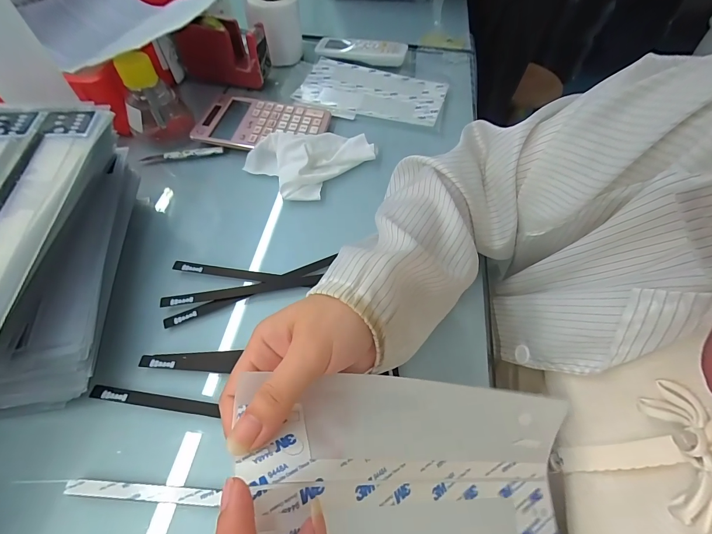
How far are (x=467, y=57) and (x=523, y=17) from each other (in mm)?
370

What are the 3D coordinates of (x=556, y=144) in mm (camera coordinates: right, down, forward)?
(153, -93, 254)

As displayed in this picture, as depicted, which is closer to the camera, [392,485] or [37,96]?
[392,485]

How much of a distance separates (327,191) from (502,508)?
353 millimetres

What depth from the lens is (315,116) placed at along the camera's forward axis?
482 millimetres

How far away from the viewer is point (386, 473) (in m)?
0.187

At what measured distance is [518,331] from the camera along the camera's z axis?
31.2cm

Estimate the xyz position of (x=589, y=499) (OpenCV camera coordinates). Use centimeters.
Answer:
(16.0, 15.9, 22.9)

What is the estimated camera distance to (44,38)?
503 millimetres

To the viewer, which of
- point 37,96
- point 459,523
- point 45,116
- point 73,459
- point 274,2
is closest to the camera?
point 459,523

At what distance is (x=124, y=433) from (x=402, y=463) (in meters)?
0.229

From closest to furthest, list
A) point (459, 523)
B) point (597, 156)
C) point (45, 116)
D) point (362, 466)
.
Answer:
point (362, 466) → point (459, 523) → point (597, 156) → point (45, 116)

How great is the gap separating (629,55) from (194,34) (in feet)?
7.236

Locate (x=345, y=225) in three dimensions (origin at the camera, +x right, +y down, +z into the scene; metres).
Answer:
(-0.013, -0.055, 0.439)

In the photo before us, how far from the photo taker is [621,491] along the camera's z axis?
0.209 meters

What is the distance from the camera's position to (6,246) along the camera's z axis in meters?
0.240

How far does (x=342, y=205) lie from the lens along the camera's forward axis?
1.411 feet

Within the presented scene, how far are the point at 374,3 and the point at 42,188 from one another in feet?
2.691

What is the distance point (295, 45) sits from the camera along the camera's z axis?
0.632m

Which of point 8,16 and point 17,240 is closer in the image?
point 17,240

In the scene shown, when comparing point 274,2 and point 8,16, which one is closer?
point 8,16

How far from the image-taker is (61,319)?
0.264 metres

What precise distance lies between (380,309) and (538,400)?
0.142 meters
